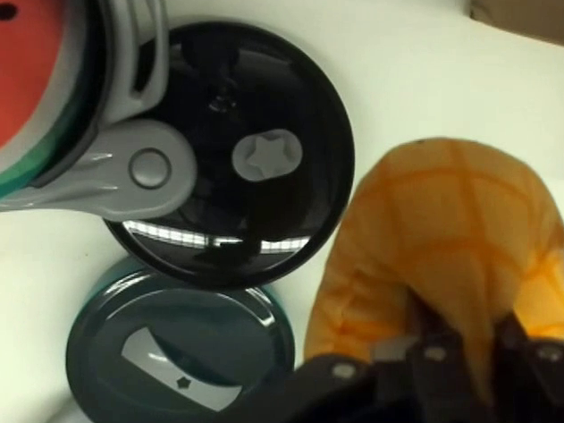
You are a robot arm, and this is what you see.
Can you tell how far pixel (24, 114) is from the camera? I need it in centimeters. 21.0 centimeters
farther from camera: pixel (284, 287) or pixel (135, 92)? Pixel (284, 287)
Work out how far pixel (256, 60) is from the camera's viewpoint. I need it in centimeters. 29.3 centimeters
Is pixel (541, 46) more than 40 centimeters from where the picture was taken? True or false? False
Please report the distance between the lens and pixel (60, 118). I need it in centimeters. 22.0 centimeters
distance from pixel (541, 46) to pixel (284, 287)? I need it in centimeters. 17.6 centimeters
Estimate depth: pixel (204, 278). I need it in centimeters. 30.2 centimeters
